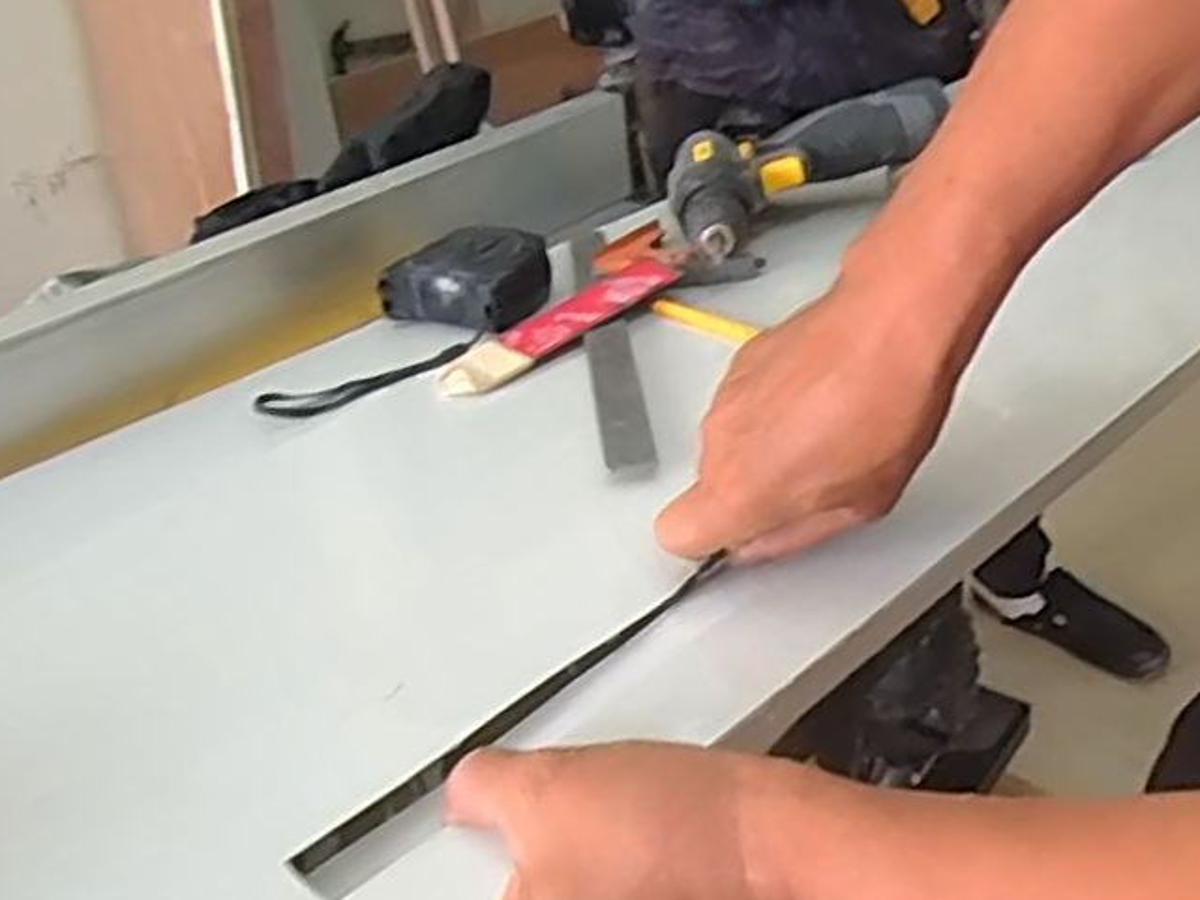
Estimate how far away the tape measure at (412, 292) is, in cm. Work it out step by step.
Endpoints: (254, 409), (544, 240)
Real size ~ 19.2 cm
Size in the image = sqrt((544 - 254)**2 + (409 - 240)**2) = 336 px
Focal length ~ 1190 px
Depth = focal length * real size / size in the image = 1190 * 19.2 / 336 = 68.0 cm
